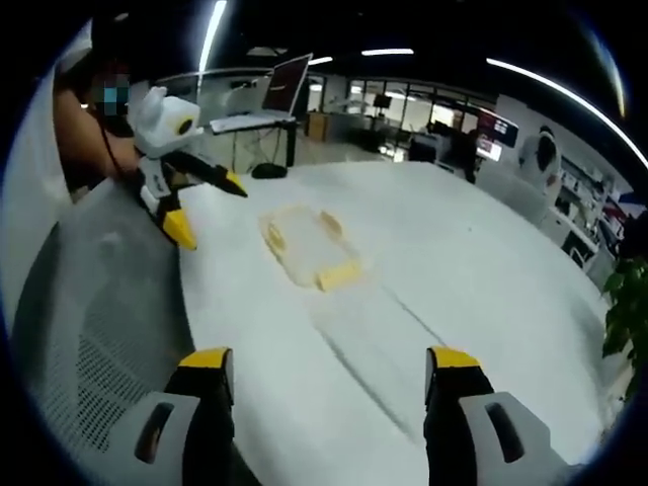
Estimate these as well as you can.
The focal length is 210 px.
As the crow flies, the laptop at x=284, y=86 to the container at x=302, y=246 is 65.5 centimetres.
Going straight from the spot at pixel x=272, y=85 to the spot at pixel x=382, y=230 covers 78.0 centimetres.
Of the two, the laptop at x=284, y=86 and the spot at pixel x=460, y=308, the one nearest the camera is the spot at pixel x=460, y=308.
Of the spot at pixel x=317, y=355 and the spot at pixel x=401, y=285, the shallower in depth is the spot at pixel x=317, y=355.
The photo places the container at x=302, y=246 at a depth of 33.2 centimetres.
